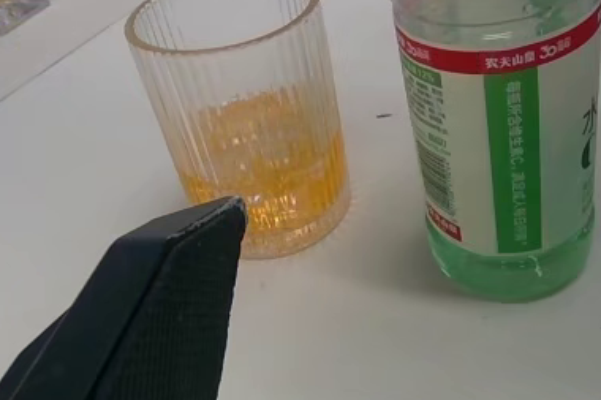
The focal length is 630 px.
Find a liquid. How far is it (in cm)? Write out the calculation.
Pixel: (275, 150)
Endpoints: (189, 197), (343, 155)
Span in the image = √((343 − 189)² + (197 − 155)²) = 160 px
Actual span ≈ 6.3 cm
Distance from the camera = focal length × actual span ÷ span in the image = 630 × 6.3 ÷ 160 = 24.8 cm
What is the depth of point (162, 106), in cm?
22.2
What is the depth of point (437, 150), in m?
0.19
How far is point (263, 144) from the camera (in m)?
0.23
